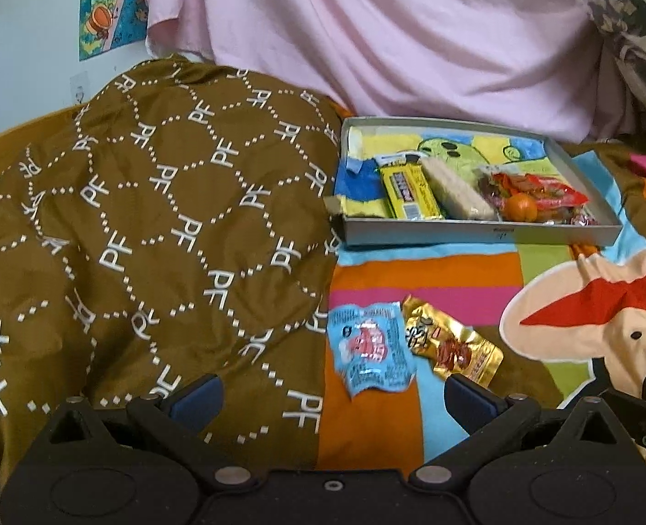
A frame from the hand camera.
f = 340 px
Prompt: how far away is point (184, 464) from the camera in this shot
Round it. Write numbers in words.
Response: six centimetres

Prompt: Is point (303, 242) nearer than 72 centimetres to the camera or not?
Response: yep

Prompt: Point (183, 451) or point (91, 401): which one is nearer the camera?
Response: point (183, 451)

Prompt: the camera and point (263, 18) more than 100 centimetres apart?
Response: nope

